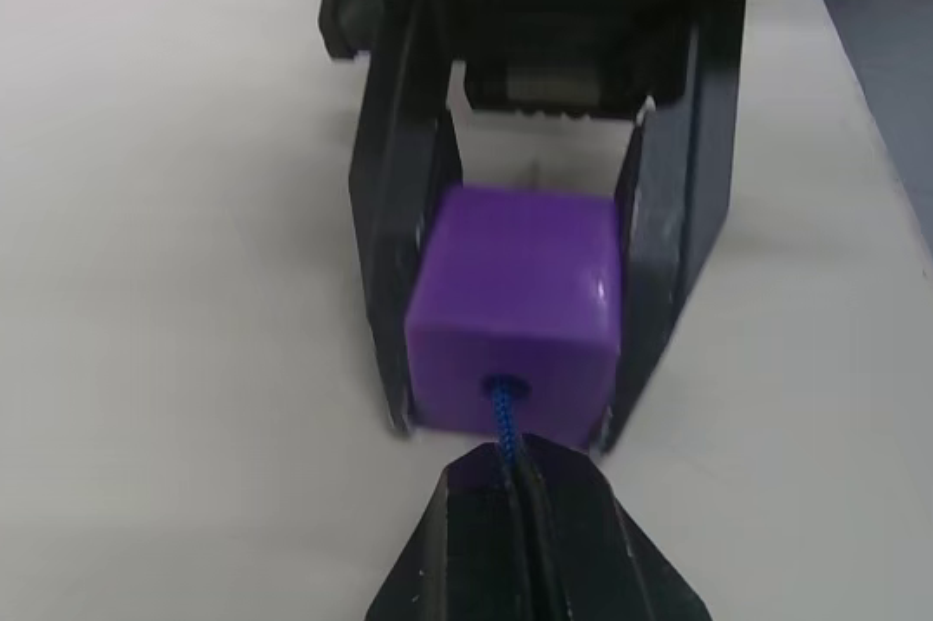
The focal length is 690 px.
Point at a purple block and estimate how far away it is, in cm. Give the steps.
Position in the image: (515, 292)
Endpoints: (409, 305), (620, 325)
Span in the image = sqrt((620 - 409)^2 + (325 - 305)^2) = 212 px
Actual span: about 3.0 cm
Depth = focal length * actual span / span in the image = 690 * 3.0 / 212 = 9.8 cm
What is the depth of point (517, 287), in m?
0.100
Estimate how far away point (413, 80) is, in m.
0.113
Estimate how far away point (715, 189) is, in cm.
10.1
